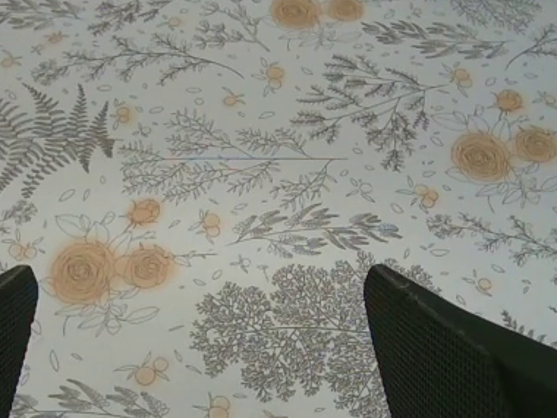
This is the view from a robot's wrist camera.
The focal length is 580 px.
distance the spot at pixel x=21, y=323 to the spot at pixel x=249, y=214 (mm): 255
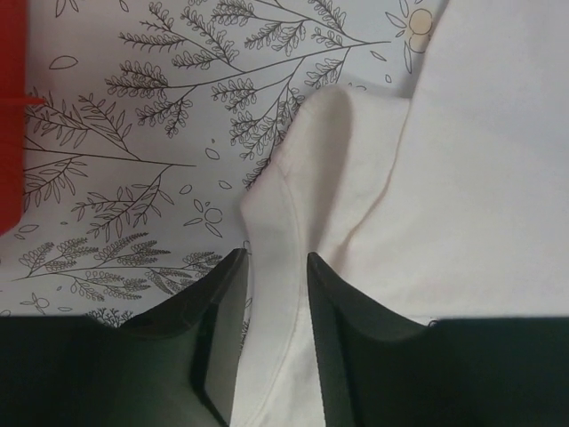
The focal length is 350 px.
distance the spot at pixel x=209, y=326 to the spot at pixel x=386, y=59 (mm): 134
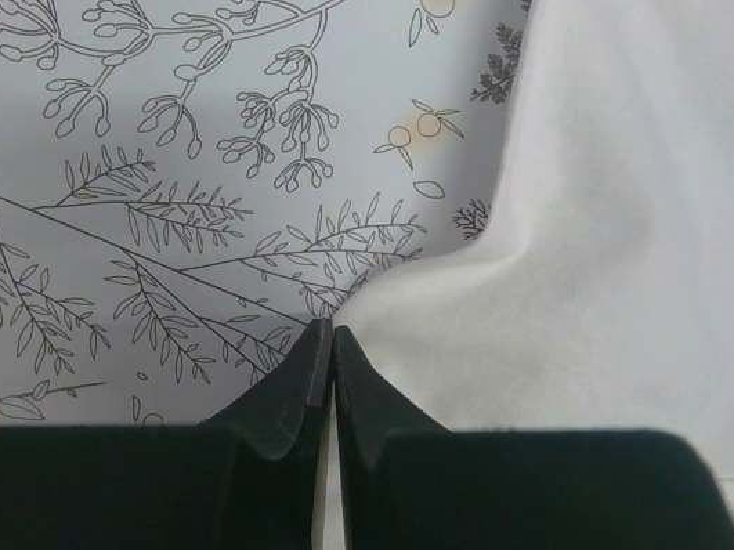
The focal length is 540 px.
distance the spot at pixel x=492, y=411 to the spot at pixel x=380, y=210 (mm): 67
